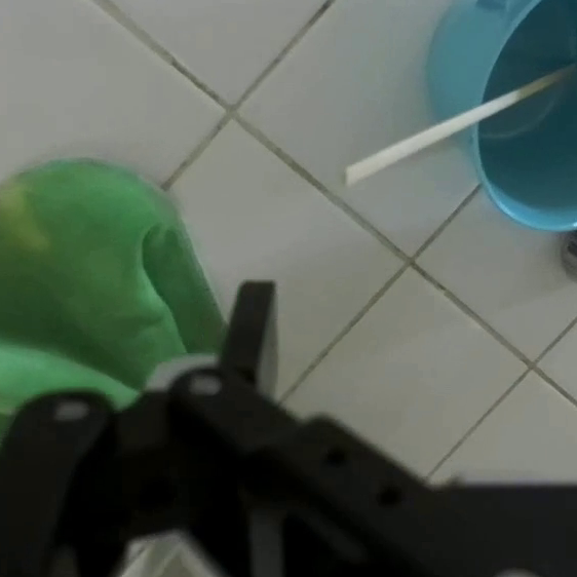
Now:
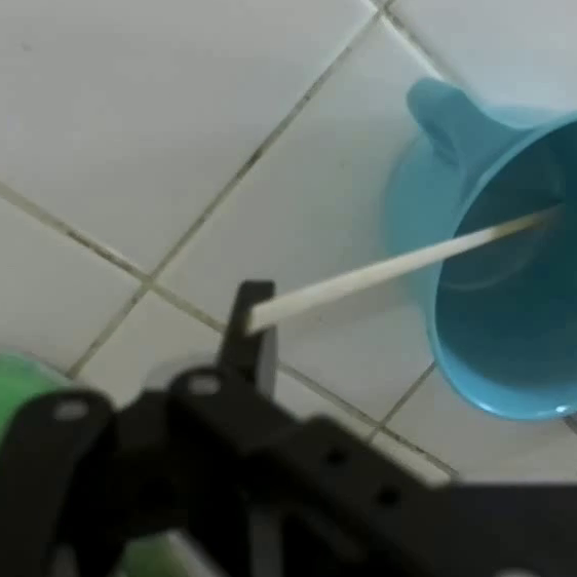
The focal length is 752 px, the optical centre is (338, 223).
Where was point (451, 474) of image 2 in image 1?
[467, 313]
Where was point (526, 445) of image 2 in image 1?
[531, 292]
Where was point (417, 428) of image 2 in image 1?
[441, 267]
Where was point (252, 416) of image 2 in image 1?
on the gripper
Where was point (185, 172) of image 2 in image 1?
[268, 15]
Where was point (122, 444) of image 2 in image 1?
on the gripper
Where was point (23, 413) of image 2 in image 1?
on the gripper
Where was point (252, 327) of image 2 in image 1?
on the gripper
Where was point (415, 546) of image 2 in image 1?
on the gripper
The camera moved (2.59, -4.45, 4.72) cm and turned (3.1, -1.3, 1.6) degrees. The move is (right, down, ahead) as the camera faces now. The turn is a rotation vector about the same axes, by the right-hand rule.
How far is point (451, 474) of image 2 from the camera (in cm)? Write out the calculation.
In image 1: (467, 313)
Lens distortion: small
Corrected for the turn = (467, 313) rotated by (-3.1, 1.3, -1.6) degrees = (489, 351)
Shift in y = 351 - 474 = -123 px
Pixels from centre = 351 - 223 = 128 px
Depth = (focal length * move down - pixels from centre * move ahead) / shift = (752 * (-4.45) - 128 * 4.72) / (-123) = (-3346.4 - 604.16) / (-123) = -3950.56 / (-123) = 32.1 cm
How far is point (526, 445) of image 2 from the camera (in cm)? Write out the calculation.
In image 1: (531, 292)
Lens distortion: small
Corrected for the turn = (531, 292) rotated by (-3.1, 1.3, -1.6) degrees = (553, 328)
Shift in y = 328 - 445 = -117 px
Pixels from centre = 328 - 223 = 105 px
Depth = (focal length * move down - pixels from centre * move ahead) / shift = (752 * (-4.45) - 105 * 4.72) / (-117) = (-3346.4 - 495.6) / (-117) = -3842 / (-117) = 32.8 cm
